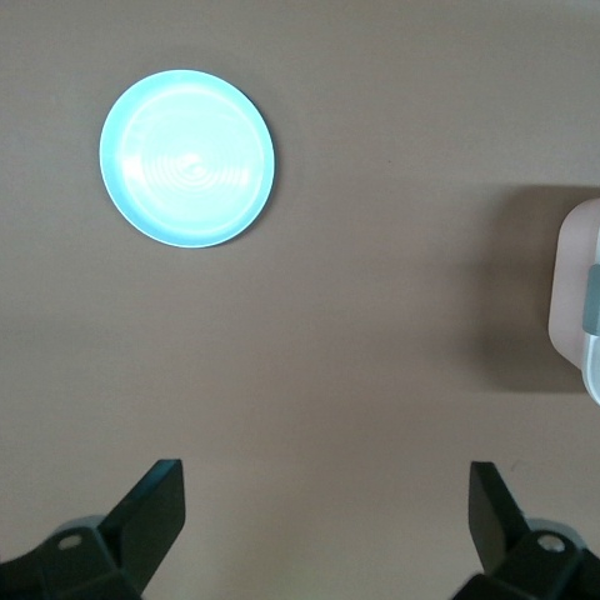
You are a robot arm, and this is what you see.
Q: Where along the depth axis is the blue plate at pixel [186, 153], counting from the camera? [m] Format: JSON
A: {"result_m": 0.531}
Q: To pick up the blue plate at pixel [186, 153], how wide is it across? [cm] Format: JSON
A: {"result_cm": 18.6}
